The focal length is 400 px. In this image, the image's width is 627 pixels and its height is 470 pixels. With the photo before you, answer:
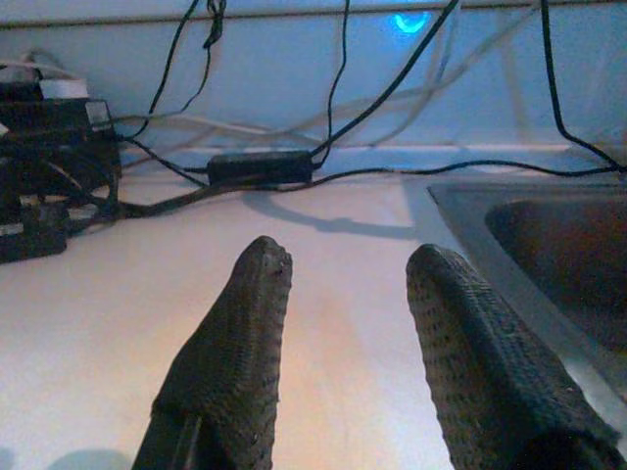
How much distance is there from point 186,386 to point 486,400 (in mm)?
45

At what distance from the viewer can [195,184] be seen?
0.483m

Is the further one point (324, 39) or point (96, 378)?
point (324, 39)

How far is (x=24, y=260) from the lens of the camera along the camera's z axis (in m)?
0.316

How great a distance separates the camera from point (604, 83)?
0.454 meters

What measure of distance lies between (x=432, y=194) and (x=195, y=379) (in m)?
0.404

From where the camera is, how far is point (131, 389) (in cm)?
19.3

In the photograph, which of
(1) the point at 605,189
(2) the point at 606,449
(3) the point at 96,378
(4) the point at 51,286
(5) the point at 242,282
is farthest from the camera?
(1) the point at 605,189

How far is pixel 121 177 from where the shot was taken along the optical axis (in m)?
0.511

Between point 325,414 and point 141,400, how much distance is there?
0.087 metres

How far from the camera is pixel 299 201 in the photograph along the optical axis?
42.8 centimetres

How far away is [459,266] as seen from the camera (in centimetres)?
8.5

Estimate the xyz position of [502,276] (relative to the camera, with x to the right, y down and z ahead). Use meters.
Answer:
(0.131, 0.025, 0.274)

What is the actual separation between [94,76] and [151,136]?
0.098 meters

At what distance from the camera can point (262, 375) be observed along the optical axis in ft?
0.207

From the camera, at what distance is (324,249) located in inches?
12.64

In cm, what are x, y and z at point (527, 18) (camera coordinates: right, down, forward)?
(23.6, -24.8, 43.0)

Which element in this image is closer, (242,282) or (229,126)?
(242,282)

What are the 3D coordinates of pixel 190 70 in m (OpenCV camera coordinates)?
(-0.152, -0.211, 0.484)

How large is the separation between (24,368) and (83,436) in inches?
2.62

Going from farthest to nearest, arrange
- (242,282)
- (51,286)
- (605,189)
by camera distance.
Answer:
(605,189) > (51,286) > (242,282)

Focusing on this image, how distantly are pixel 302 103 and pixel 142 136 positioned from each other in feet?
0.711

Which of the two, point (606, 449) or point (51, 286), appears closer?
point (606, 449)
